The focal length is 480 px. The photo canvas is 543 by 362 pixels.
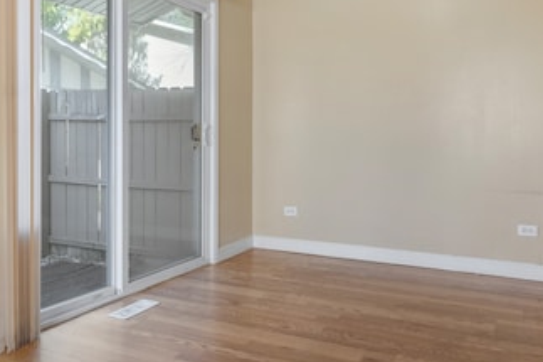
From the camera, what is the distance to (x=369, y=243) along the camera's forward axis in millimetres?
4310

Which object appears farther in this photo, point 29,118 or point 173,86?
point 173,86

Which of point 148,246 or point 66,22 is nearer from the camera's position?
point 66,22

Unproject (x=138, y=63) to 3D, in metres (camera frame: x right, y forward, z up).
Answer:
(-0.97, 3.51, 0.87)

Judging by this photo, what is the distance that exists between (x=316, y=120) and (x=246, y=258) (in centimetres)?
142

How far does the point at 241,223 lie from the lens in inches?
183

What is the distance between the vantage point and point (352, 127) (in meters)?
4.31

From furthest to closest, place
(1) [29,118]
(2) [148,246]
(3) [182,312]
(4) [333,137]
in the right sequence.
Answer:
(4) [333,137] → (2) [148,246] → (3) [182,312] → (1) [29,118]

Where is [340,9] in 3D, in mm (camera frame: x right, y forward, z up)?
(629, 4282, 1566)

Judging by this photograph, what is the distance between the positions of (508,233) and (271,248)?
2.12 meters

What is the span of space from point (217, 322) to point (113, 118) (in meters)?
1.51

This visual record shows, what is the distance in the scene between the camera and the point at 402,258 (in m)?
4.17

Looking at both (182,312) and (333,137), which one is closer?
(182,312)

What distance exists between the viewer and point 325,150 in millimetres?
4449

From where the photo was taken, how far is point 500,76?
3.72m

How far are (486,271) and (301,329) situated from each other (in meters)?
1.88

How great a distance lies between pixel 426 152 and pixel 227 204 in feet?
5.94

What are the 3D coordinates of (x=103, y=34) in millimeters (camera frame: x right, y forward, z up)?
(-1141, 3251, 1002)

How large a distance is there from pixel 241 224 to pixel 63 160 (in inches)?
68.6

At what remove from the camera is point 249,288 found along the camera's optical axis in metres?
3.54

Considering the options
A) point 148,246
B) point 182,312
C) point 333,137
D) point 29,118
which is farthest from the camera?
point 333,137

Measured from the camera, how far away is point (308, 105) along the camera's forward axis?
449 centimetres

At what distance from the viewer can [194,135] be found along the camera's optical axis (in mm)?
4087
